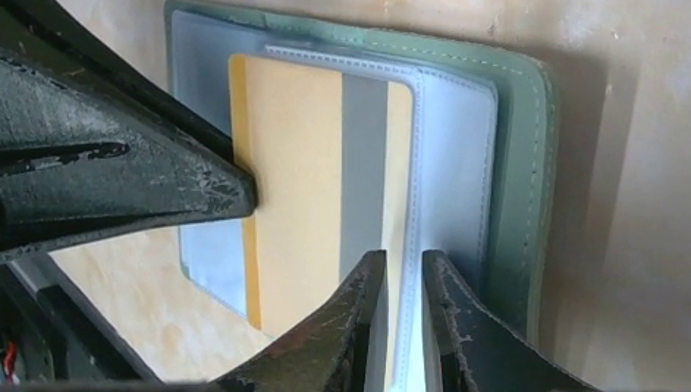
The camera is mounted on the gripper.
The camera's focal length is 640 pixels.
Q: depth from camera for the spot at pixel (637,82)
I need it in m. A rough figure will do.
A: 0.11
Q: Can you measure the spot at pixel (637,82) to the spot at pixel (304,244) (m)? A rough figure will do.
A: 0.10
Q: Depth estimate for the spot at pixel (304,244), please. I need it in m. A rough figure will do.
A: 0.18
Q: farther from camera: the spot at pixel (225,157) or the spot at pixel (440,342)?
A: spot at pixel (225,157)
